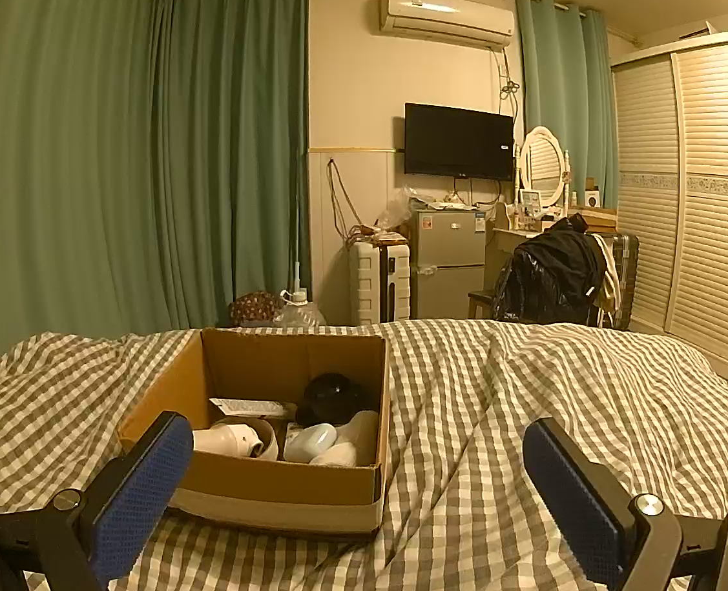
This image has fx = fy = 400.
| depth to point 511,158 | 2.35 m |
| depth to point 216,15 | 1.92 m |
| depth to point 405,156 | 2.25 m |
| depth to point 519,131 | 2.36 m |
| depth to point 267,446 | 0.39 m |
